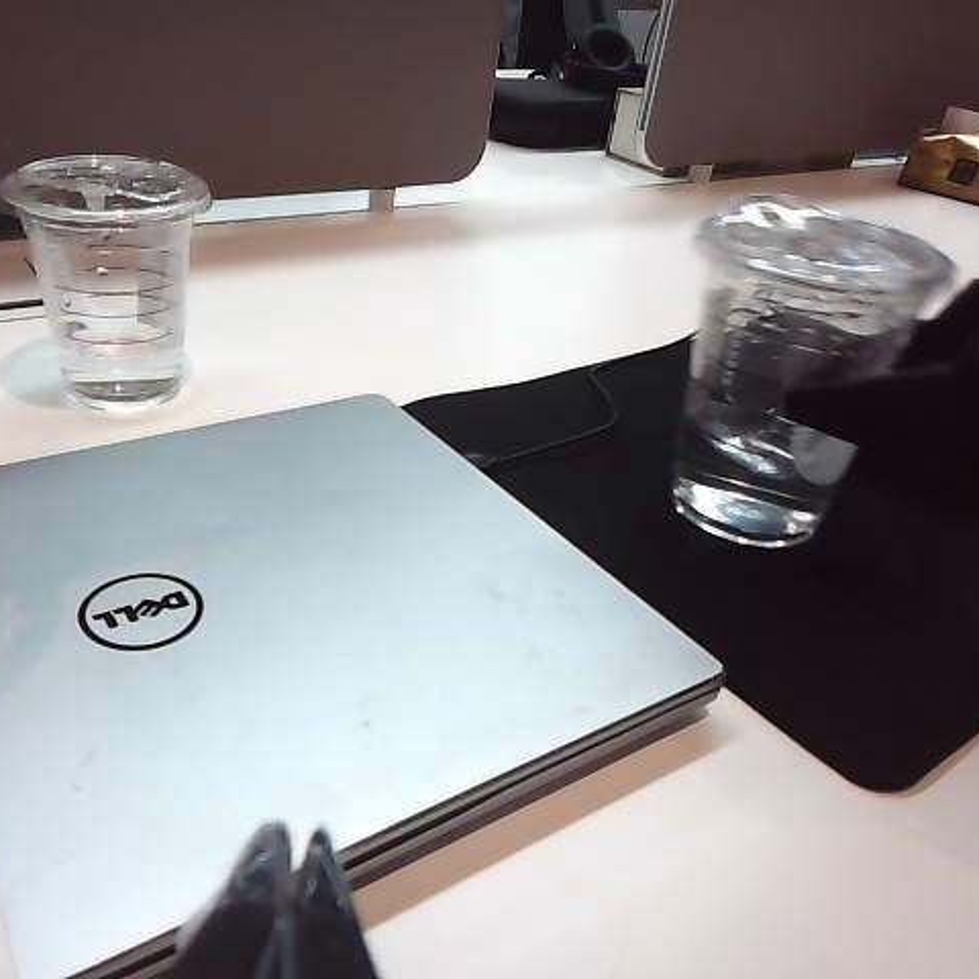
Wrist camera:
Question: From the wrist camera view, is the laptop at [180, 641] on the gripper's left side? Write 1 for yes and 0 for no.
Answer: 1

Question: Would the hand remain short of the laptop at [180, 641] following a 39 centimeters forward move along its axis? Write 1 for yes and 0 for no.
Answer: 0

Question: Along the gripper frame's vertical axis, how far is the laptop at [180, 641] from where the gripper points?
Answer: down by 10.8 centimeters

